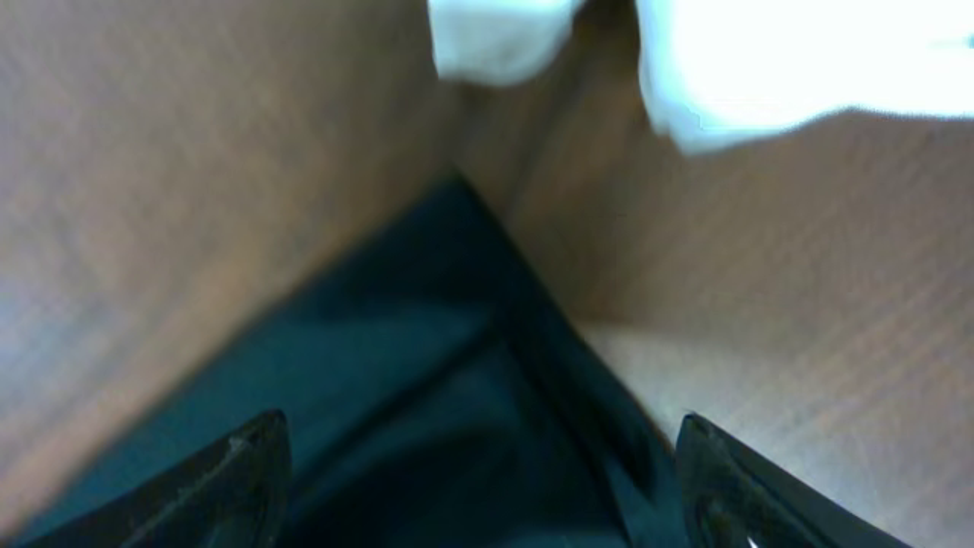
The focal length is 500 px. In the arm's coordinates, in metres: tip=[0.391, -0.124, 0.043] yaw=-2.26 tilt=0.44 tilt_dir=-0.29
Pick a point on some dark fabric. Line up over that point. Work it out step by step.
Dark fabric: at (475, 442)
Where the gripper would land: (516, 385)
Gap right in the image ≈ -0.012 m
Gap up in the image ≈ -0.018 m
Image right, in the arm's axes = (cos(yaw), sin(yaw)) = (cos(-2.26), sin(-2.26)) = (-0.636, -0.772)
Image up, in the arm's axes = (-sin(yaw), cos(yaw)) = (0.772, -0.636)
Move = gap right × image right + gap up × image up = -0.012 × (-0.636, -0.772) + (-0.018) × (0.772, -0.636) = (-0.006, 0.021) m
New position = tip + move = (0.391, -0.124) + (-0.006, 0.021) = (0.385, -0.103) m
Length of the move = √((-0.006)² + 0.021²) = 0.022 m
Lined up to begin with (within 0.02 m)? 0.022 ≥ 0.02, so no
